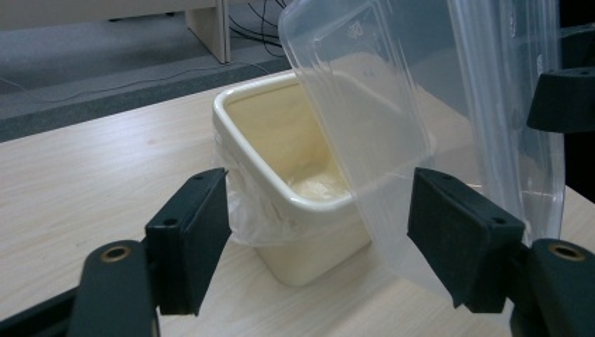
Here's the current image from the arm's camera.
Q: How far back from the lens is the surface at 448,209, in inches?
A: 3.1 inches
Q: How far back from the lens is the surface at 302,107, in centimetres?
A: 34.6 centimetres
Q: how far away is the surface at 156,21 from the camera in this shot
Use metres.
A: 2.096 metres
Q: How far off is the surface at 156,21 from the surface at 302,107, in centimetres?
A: 221.7 centimetres
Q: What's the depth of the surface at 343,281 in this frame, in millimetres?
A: 324 millimetres
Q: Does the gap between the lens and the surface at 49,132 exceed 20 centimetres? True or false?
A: True
